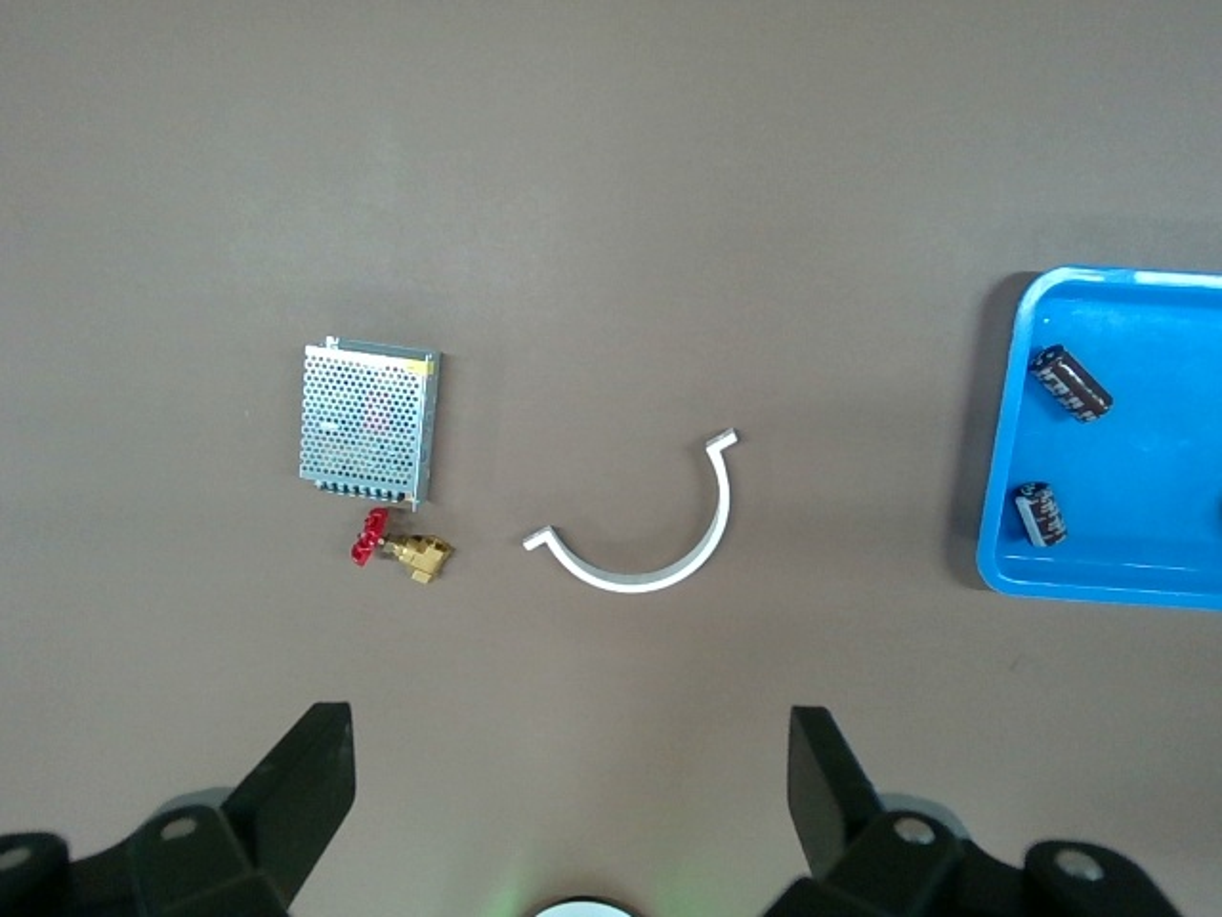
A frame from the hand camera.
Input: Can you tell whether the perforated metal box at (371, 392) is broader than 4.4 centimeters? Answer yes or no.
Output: Yes
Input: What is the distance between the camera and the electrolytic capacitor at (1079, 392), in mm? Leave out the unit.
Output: 563
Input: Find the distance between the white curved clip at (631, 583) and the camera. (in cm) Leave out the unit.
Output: 62.9
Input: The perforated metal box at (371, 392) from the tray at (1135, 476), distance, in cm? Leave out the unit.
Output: 62.9
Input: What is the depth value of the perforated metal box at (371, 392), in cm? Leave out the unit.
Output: 58.9
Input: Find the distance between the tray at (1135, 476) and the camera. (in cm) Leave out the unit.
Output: 60.8
